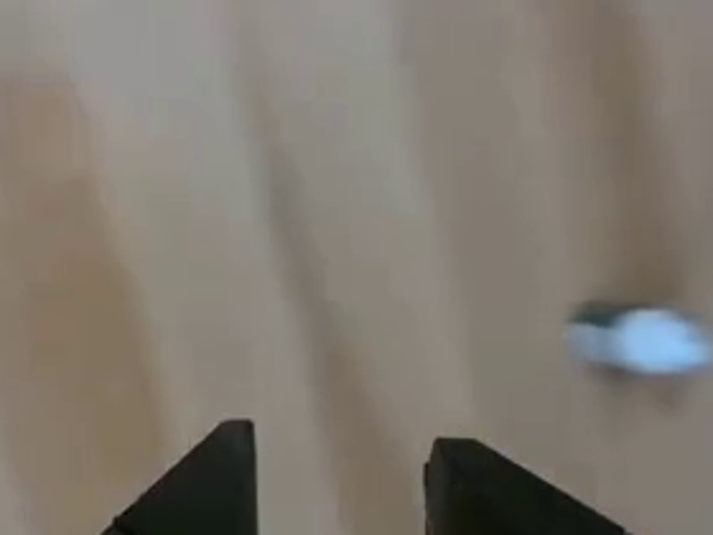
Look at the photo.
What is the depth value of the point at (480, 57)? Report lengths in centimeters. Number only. 25.0
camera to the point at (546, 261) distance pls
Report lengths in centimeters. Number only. 26.0
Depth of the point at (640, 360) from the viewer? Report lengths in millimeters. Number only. 231
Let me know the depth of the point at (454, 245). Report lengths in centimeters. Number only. 25.1
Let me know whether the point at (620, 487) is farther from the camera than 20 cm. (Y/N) Y
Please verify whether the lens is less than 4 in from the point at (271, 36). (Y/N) N
